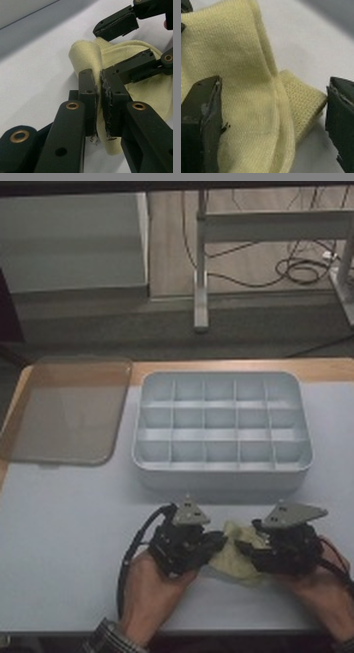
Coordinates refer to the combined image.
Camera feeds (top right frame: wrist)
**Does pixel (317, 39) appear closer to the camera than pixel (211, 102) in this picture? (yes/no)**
No.

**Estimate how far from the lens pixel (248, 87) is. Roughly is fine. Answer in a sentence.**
The z-distance from the camera to pixel (248, 87) is 9 cm.

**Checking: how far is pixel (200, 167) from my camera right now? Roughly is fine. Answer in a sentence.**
Measured from the camera, pixel (200, 167) is 6 cm away.

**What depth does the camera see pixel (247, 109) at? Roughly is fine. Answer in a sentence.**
The photo places pixel (247, 109) at a depth of 9 cm.

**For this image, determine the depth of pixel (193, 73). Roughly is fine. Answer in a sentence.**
From the lens, pixel (193, 73) is about 9 cm away.

